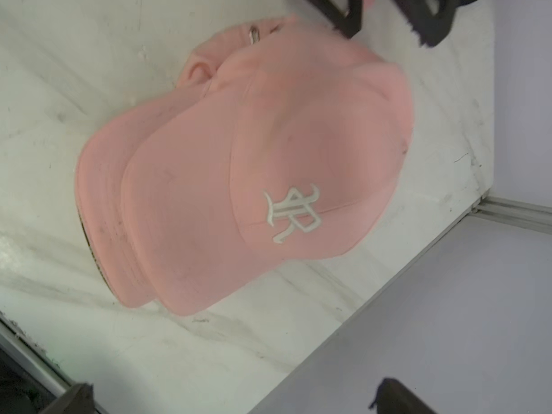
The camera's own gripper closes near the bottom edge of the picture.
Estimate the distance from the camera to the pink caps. 21.5 cm
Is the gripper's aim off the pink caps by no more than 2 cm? No
